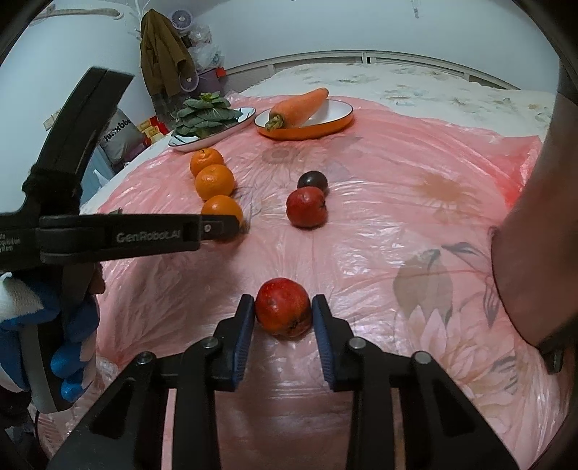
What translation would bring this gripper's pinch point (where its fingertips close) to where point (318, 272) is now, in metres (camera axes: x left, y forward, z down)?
(-0.022, 0.018, -0.016)

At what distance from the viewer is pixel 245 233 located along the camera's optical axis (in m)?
0.189

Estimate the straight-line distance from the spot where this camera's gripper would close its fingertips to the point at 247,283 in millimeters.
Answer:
36

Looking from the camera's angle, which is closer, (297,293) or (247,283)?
(297,293)

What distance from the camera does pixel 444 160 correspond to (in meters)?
0.201

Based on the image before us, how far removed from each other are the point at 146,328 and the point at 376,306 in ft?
0.549

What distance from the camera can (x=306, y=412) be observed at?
0.089 metres

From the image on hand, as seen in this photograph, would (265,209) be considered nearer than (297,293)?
No

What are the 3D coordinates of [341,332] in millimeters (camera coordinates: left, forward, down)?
(-23, 80, 35)

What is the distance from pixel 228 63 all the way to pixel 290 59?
2.027 feet

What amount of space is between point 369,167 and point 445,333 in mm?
177

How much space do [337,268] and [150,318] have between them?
0.483ft

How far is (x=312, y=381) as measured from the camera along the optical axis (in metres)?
0.100

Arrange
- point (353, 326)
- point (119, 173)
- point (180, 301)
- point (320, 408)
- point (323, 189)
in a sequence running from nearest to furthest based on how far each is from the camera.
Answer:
point (320, 408) → point (353, 326) → point (180, 301) → point (323, 189) → point (119, 173)

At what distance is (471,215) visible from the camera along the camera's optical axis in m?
0.151

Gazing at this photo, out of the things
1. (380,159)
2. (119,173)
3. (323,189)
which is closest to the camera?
(323,189)

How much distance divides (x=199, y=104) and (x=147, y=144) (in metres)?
1.464

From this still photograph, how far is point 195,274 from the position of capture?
0.550 ft

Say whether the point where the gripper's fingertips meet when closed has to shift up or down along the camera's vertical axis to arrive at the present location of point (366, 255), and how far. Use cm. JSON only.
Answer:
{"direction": "up", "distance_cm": 2.7}

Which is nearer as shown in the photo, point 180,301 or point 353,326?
point 353,326

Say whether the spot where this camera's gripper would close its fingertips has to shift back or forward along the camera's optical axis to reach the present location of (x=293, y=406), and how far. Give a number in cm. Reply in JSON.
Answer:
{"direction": "back", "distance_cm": 3.7}

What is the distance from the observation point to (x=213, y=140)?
340 millimetres

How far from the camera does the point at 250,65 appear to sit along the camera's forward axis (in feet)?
5.004

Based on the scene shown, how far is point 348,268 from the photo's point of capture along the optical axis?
0.472 feet

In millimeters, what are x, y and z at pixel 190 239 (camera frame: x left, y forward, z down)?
(45, 102, -2)

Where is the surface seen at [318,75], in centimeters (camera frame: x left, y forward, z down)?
(-13.8, 66.9, -64.5)

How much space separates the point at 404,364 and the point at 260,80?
2191 mm
